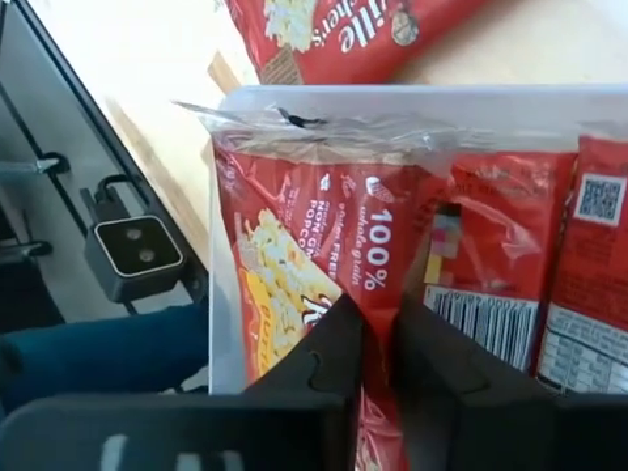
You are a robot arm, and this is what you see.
Prompt: Compare the depth of point (598, 309) and point (264, 56); which is closer to the camera?
Response: Point (598, 309) is closer.

Prompt: Let me know the depth of the red bag at (301, 283).
Response: 111 mm, roughly.

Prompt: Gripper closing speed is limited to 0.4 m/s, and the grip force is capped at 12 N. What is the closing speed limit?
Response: The gripper's closing speed is limited to 0.4 m/s.

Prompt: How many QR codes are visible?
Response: One

Prompt: As seen in the photo, which lies farther from the camera: point (88, 94) or point (561, 229)?
Response: It's point (88, 94).

Prompt: Point (508, 240) is how far from the camera?
Response: Point (508, 240) sits about 128 mm away.

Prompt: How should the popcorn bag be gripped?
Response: Gently, without tearing the wrapper

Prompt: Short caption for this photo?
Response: Gripper over red popcorn bags in a bin

